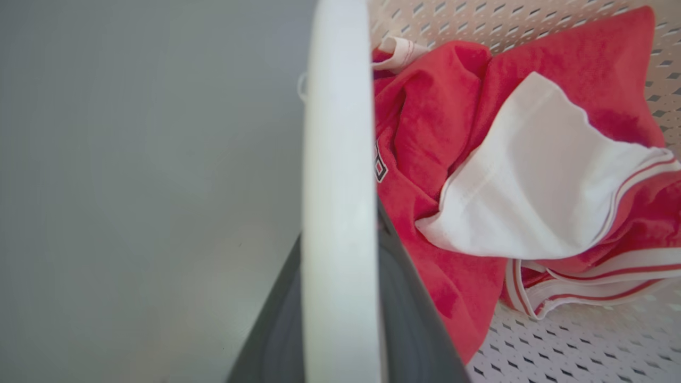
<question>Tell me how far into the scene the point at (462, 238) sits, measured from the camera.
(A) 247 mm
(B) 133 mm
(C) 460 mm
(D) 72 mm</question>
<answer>B</answer>
